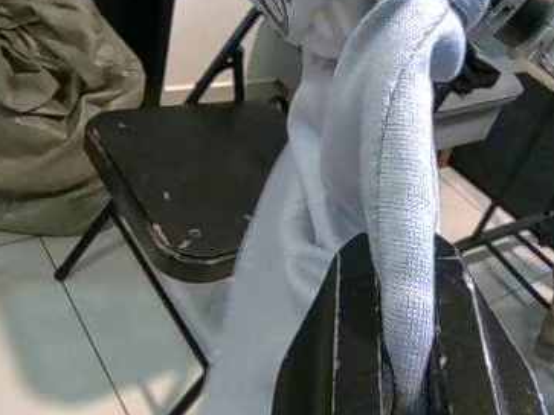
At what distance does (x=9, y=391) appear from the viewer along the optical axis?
1009 millimetres

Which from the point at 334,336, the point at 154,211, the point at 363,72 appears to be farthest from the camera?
the point at 154,211

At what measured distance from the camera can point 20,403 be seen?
3.281ft

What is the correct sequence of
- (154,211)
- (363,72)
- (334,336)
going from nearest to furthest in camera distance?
(334,336)
(363,72)
(154,211)

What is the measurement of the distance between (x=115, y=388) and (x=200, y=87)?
1.727 ft

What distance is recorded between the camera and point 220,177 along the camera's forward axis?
0.961 metres

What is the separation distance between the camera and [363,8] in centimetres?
12.1

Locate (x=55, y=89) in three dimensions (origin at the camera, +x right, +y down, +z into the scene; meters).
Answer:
(-0.377, -0.204, 1.088)

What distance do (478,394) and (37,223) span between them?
48.20 inches

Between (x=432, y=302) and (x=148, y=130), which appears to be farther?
(x=148, y=130)

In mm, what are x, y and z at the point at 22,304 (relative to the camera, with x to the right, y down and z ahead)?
(-435, 166, 1116)

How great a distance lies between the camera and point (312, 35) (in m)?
0.139

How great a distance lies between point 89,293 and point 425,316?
115.8 centimetres

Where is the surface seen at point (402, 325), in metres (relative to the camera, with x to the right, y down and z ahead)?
(0.015, 0.014, 0.071)

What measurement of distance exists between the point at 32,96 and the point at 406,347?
1.100 m

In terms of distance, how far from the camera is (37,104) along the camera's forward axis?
1069 millimetres

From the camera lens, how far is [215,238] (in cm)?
86.6

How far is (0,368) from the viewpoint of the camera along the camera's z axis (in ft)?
3.379

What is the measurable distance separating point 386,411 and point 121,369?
108.1 centimetres

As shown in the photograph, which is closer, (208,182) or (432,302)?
(432,302)

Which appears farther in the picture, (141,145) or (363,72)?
(141,145)

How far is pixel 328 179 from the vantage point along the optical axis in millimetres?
115
